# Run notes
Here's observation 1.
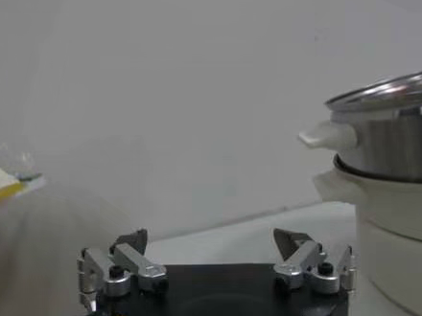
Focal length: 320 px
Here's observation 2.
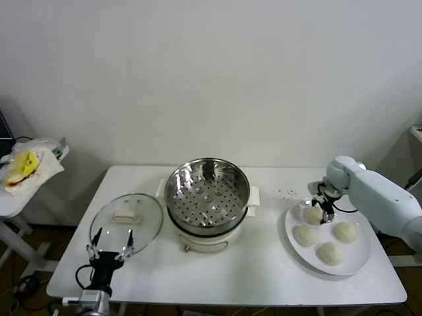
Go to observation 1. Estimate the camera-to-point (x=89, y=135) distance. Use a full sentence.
The camera sees point (x=89, y=135) at a depth of 660 millimeters.

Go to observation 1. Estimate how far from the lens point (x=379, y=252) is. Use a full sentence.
Along the camera's viewing axis, point (x=379, y=252) is 331 millimeters out.

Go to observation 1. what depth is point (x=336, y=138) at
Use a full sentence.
The estimated depth of point (x=336, y=138) from the camera is 317 millimeters.

